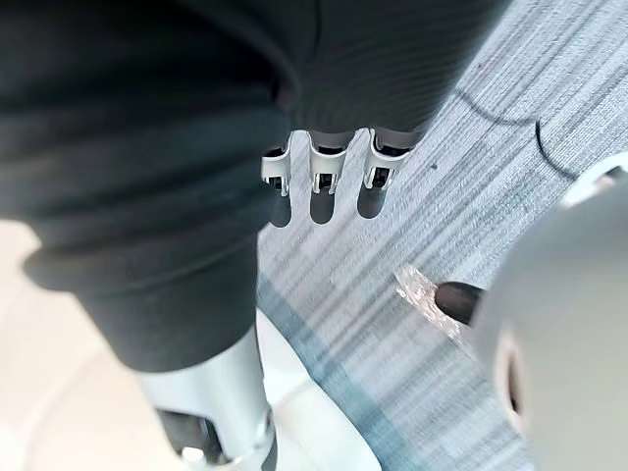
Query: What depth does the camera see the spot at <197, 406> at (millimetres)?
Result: The depth is 72mm.
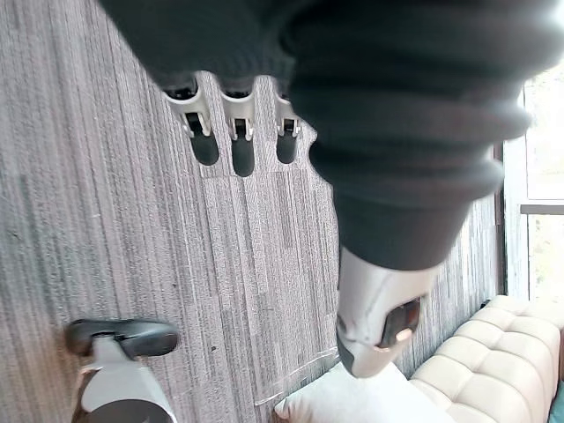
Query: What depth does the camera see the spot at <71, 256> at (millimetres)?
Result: The depth is 477mm.
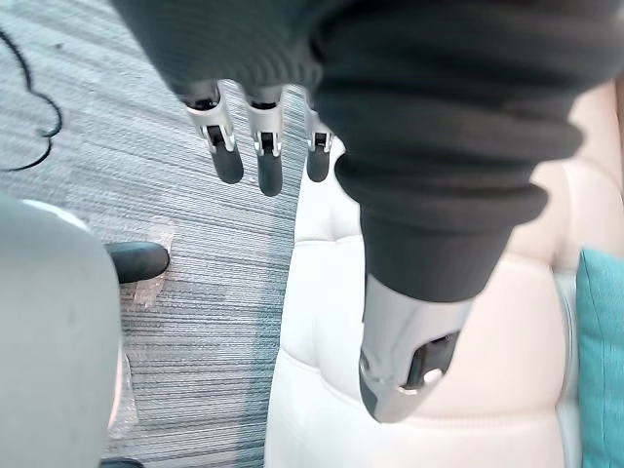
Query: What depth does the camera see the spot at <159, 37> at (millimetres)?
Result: The depth is 65mm.
